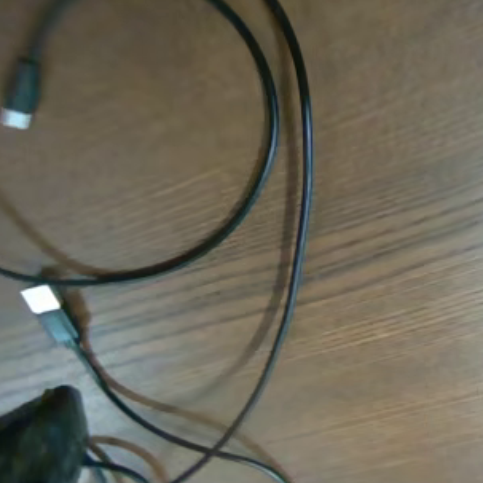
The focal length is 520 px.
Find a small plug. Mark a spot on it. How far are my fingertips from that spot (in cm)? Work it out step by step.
Where the fingertips would meet: at (316, 419), depth ≈ 9.5 cm
Small plug: at (23, 91), depth ≈ 20.0 cm
Ahead = object depth - fingertip depth = 20.0 - 9.5 = 10.5 cm
Right of the fingertips ≈ -11.5 cm
Down from the fingertips ≈ -8.8 cm
Straight-line distance = √(ahead² + right² + down²) = √(10.5² + (-11.5)² + (-8.8)²) = 17.9 cm
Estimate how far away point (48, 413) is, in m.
0.082
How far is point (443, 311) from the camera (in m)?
0.227
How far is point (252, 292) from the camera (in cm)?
23.1
